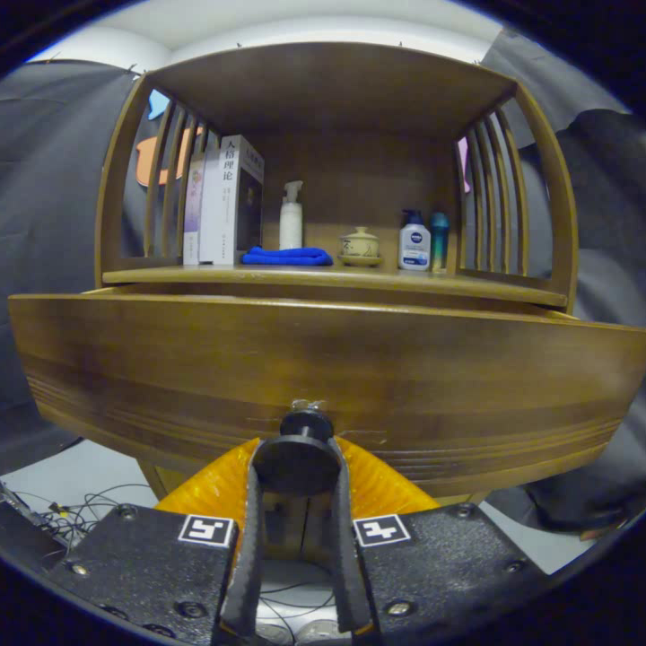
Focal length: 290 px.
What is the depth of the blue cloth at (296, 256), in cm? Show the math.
Actual size ≈ 14.0 cm
Edge pixels: (244, 255), (330, 257)
Apparent size = √((330 − 244)² + (257 − 255)²) = 86 px
Distance from the camera = focal length × actual size ÷ apparent size = 290 × 14.0 ÷ 86 = 47.2 cm
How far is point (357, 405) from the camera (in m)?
0.142
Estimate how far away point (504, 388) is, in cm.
12.9
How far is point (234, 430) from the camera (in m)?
0.157
